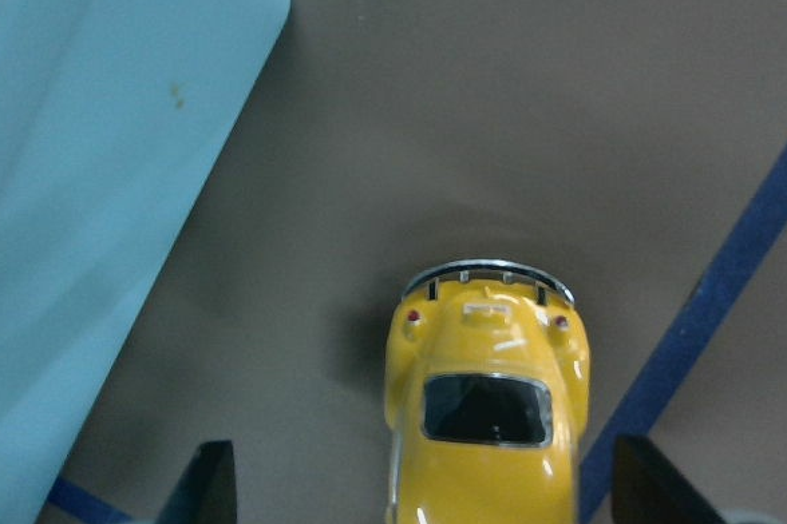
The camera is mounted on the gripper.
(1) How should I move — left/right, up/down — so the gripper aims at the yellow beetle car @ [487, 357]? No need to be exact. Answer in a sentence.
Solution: Shift it 0.01 m right and 0.03 m up.
